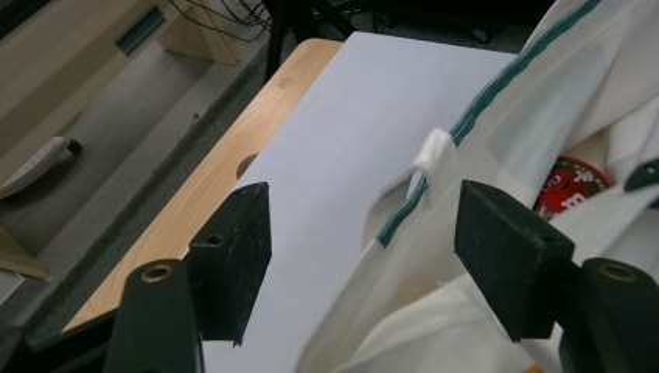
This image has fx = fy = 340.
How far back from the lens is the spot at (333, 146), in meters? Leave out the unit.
0.395
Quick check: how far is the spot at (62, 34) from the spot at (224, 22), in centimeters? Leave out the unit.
68.7
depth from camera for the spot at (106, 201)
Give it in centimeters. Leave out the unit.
135.7
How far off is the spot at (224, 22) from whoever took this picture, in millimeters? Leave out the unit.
1577
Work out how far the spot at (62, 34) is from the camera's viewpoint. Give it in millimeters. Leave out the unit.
1067
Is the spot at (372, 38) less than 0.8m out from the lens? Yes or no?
yes
